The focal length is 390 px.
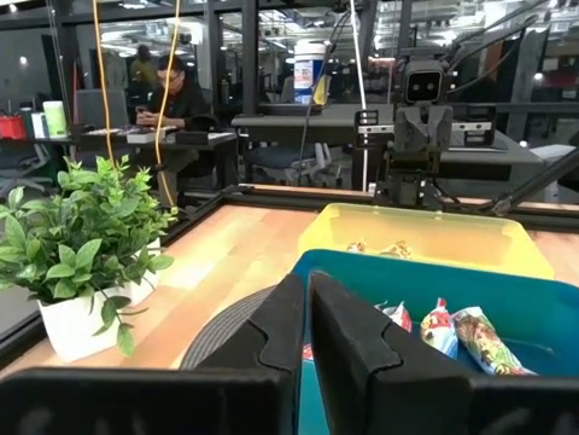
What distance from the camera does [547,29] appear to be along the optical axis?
3.050m

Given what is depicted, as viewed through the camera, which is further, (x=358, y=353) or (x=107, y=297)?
(x=107, y=297)

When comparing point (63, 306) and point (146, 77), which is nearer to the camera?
point (63, 306)

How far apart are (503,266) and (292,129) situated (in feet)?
2.042

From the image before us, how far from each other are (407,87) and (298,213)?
1.053 feet

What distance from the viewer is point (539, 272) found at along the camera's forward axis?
0.418 metres

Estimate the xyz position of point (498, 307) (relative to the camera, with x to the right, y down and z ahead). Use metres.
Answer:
(0.204, 0.089, 0.398)

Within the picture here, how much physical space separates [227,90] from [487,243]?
8.764 ft

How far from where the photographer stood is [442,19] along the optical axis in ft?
9.405

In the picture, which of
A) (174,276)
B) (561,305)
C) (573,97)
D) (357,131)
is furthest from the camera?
(573,97)

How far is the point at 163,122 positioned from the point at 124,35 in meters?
1.275

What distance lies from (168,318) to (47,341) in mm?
122

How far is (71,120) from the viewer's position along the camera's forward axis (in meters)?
2.377

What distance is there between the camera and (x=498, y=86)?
3.225 m

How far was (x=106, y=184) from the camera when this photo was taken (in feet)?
1.285

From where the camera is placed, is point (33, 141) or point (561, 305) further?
point (33, 141)

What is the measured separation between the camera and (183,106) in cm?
244.3

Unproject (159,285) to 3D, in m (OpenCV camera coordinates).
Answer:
(-0.169, 0.088, 0.492)

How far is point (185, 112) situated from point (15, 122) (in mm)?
1123

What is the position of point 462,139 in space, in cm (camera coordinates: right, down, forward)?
(24.2, -10.9, 56.9)

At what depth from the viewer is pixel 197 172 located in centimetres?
232.3

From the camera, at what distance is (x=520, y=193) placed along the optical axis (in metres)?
0.700

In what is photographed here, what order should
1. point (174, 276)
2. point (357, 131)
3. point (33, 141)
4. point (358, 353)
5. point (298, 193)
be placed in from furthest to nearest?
point (33, 141)
point (298, 193)
point (357, 131)
point (174, 276)
point (358, 353)
